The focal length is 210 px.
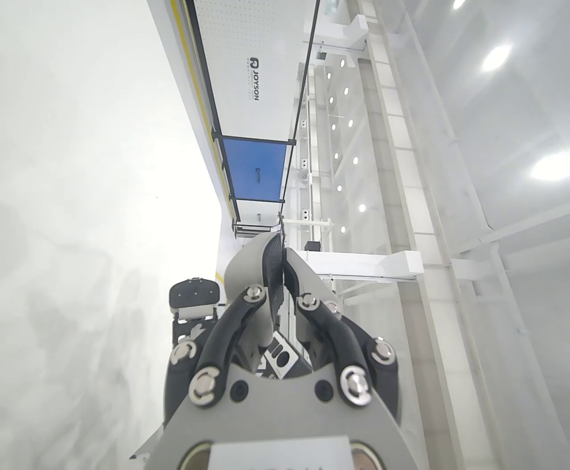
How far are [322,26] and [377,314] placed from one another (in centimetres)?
566.7

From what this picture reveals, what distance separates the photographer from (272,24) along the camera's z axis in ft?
4.676

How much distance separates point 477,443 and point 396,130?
13.335ft

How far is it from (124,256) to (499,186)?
3171 mm

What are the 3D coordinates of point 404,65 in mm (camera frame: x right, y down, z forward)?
(2192, -3242, 3485)

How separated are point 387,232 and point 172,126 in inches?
134.00

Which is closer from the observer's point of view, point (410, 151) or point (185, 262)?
point (185, 262)

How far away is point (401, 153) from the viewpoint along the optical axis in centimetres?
309.6

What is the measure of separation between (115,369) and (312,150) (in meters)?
6.023

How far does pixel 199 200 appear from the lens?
55.0 cm

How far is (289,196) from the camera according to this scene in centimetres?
517.3

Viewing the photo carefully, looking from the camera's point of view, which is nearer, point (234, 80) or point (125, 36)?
point (125, 36)

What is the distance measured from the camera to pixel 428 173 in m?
2.953

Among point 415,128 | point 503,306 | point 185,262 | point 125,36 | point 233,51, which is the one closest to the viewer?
point 125,36

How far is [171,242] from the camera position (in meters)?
0.404

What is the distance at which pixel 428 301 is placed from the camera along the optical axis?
2.343 metres

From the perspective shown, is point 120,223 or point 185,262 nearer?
point 120,223

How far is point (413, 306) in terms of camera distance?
2.823m

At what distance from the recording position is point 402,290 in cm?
291.4

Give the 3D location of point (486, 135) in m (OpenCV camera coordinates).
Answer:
(2.330, -1.281, 2.201)

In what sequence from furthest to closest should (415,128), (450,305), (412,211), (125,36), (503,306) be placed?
(415,128) > (412,211) > (450,305) > (503,306) > (125,36)

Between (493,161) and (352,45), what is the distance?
3.881 meters

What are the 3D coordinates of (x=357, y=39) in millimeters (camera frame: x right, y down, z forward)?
(1537, -4171, 3940)
